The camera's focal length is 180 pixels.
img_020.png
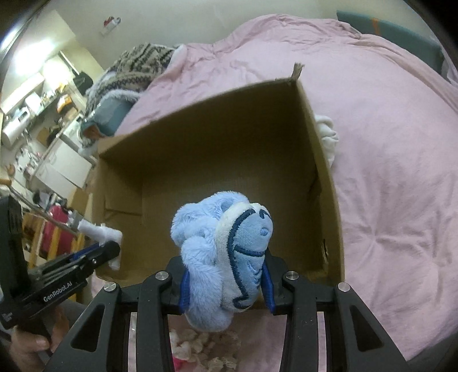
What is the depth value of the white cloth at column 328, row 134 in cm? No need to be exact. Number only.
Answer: 21
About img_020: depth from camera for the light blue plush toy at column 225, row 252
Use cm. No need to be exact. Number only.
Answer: 9
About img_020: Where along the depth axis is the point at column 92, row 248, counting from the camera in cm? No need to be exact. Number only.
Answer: 15
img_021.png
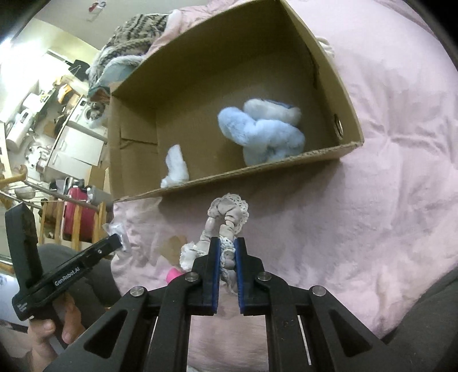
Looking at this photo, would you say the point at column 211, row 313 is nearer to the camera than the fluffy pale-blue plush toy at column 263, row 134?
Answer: Yes.
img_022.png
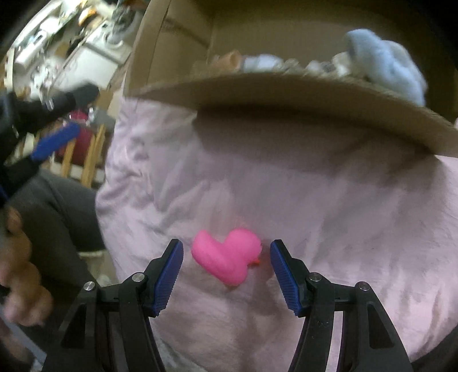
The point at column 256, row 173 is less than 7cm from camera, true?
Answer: No.
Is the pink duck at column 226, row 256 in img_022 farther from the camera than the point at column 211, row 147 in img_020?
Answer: No.
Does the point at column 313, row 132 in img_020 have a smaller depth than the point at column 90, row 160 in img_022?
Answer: Yes.
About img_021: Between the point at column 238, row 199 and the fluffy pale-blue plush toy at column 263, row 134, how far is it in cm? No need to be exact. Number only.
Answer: 6
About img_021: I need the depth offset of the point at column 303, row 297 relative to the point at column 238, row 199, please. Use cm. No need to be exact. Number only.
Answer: -8
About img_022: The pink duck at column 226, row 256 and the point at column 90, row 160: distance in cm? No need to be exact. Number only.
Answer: 147
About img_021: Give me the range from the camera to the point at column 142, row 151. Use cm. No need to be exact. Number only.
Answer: 26
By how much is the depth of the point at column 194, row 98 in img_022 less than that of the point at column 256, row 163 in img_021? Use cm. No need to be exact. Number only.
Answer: 7
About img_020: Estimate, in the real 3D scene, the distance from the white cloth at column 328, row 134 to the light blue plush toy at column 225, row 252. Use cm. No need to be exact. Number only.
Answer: 23
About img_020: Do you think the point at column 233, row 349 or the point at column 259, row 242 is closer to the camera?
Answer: point at column 259, row 242
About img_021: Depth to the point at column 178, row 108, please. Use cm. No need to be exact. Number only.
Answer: 27
